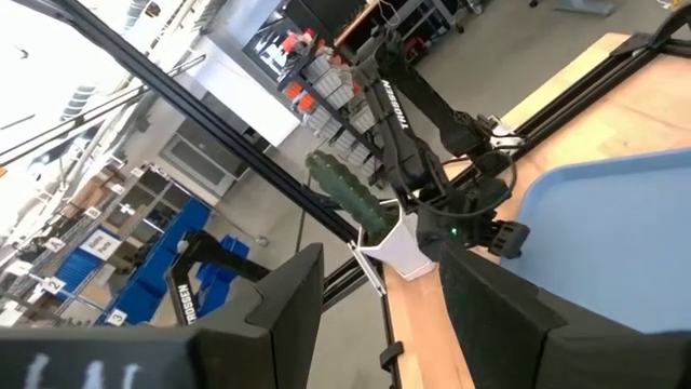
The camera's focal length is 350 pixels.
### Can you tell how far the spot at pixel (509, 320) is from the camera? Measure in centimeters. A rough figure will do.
7

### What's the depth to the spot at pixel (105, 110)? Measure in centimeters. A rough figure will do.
401

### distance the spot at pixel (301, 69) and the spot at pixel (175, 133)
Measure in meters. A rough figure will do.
2.79

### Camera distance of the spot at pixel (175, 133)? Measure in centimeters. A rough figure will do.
466

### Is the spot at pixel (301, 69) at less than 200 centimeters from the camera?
No

